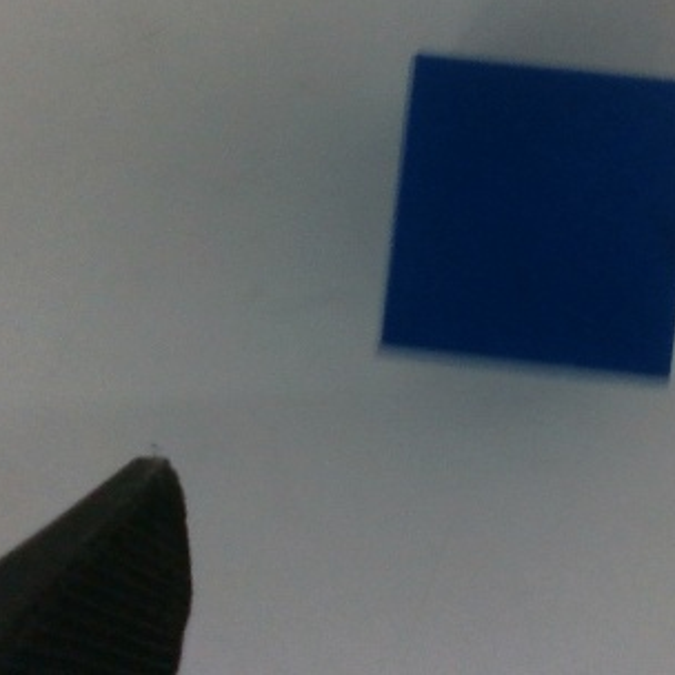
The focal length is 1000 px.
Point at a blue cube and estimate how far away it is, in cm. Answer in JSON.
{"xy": [542, 216], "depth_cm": 16.6}
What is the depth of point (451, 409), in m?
0.218
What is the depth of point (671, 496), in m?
0.216
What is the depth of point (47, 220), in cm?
22.1
